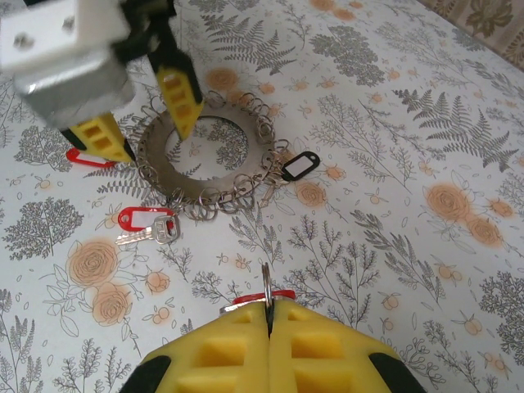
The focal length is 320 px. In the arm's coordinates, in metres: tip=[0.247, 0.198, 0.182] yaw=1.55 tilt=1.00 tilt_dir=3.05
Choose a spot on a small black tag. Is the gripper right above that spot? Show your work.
Small black tag: at (306, 161)
Going straight down, the gripper lands at: (246, 365)
Gap right in the image ≈ 0.061 m
Gap up in the image ≈ 0.188 m
Image right, in the arm's axes = (cos(yaw), sin(yaw)) = (cos(1.55), sin(1.55)) = (0.021, 1.000)
Image up, in the arm's axes = (-sin(yaw), cos(yaw)) = (-1.000, 0.021)
Move = gap right × image right + gap up × image up = 0.061 × (0.021, 1.000) + 0.188 × (-1.000, 0.021) = (-0.187, 0.065) m
Goal = tip + move = (0.247, 0.198) + (-0.187, 0.065) = (0.060, 0.263) m
Length of the move = √((-0.187)² + 0.065²) = 0.198 m
Lined up (within 0.02 m)? 0.198 ≥ 0.02, so no
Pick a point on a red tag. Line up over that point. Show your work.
Red tag: at (133, 219)
Going straight down, the gripper lands at: (246, 365)
Gap right in the image ≈ -0.101 m
Gap up in the image ≈ 0.117 m
Image right, in the arm's axes = (cos(yaw), sin(yaw)) = (cos(1.55), sin(1.55)) = (0.021, 1.000)
Image up, in the arm's axes = (-sin(yaw), cos(yaw)) = (-1.000, 0.021)
Move = gap right × image right + gap up × image up = -0.101 × (0.021, 1.000) + 0.117 × (-1.000, 0.021) = (-0.119, -0.099) m
Goal = tip + move = (0.247, 0.198) + (-0.119, -0.099) = (0.128, 0.099) m
Length of the move = √((-0.119)² + (-0.099)²) = 0.155 m
Already lined up (within 0.02 m)? 0.155 ≥ 0.02, so no
